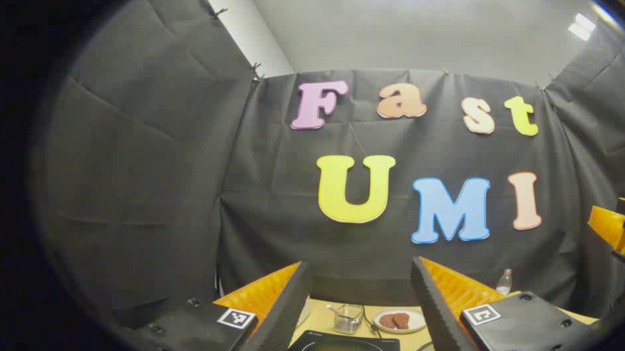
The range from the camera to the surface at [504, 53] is 1.15 m.
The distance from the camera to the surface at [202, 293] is 0.77 m.
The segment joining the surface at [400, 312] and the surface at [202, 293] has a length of 0.89 m.
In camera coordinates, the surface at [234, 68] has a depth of 1.10 m.
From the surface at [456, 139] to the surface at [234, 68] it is 1.34 m.
